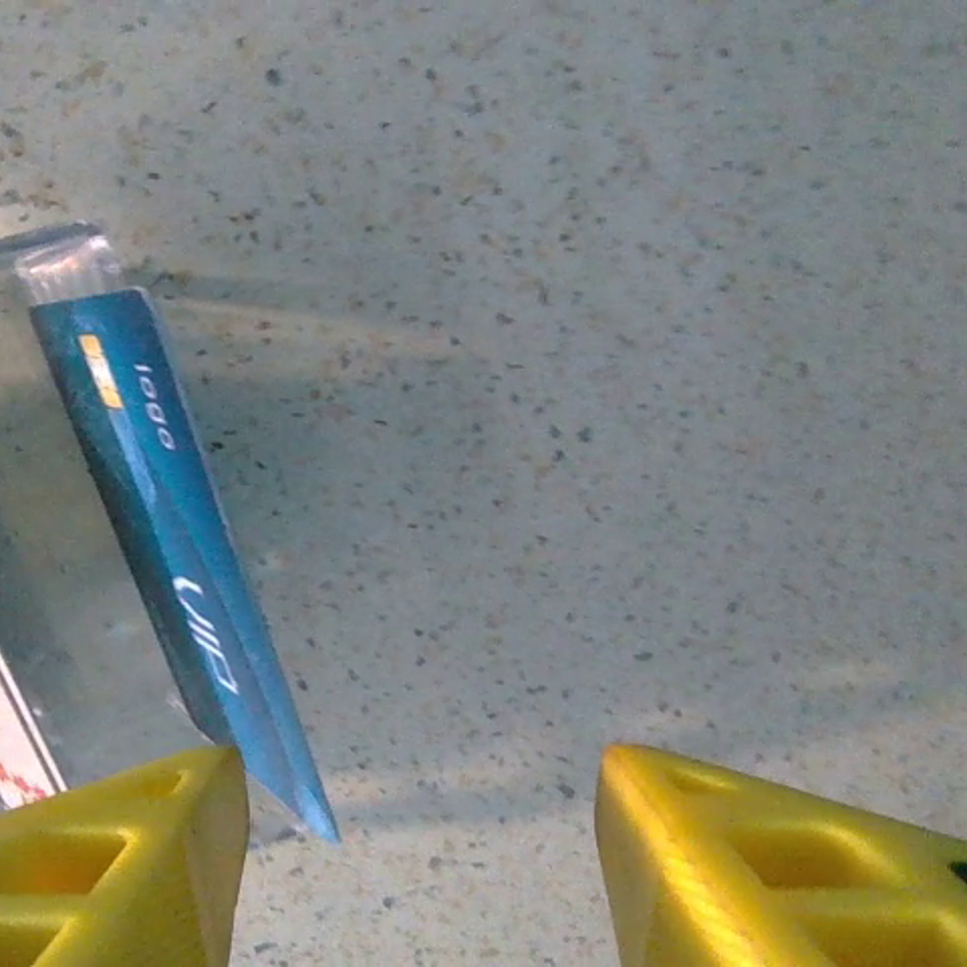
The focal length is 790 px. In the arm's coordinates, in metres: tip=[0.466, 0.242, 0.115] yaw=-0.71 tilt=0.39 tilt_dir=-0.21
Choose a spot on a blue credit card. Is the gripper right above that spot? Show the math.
Blue credit card: pixel (176, 587)
Spot straight below the gripper: (273, 530)
Offset right in the image ≈ -0.025 m
Offset up in the image ≈ 0.009 m (measured in the arm's xy plane; from this camera angle, the point appears below the landing spot)
Image right, in the arm's axes = (cos(yaw), sin(yaw)) = (cos(-0.71), sin(-0.71)) = (0.758, -0.652)
Image up, in the arm's axes = (-sin(yaw), cos(yaw)) = (0.652, 0.758)
Move = offset right × image right + offset up × image up = -0.025 × (0.758, -0.652) + 0.009 × (0.652, 0.758) = (-0.013, 0.023) m
Goal = tip + move = (0.466, 0.242) + (-0.013, 0.023) = (0.453, 0.265) m
Length of the move = √((-0.013)² + 0.023²) = 0.026 m
Lined up (within 0.02 m)? 0.026 ≥ 0.02, so no
